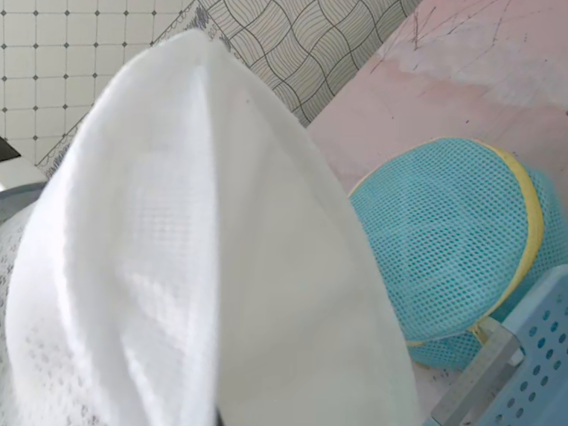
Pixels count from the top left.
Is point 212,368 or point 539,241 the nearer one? point 212,368
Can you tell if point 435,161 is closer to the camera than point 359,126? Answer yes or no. yes
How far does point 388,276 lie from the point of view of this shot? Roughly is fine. 47 cm
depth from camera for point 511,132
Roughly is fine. 61 cm
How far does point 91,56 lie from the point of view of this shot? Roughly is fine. 63 cm
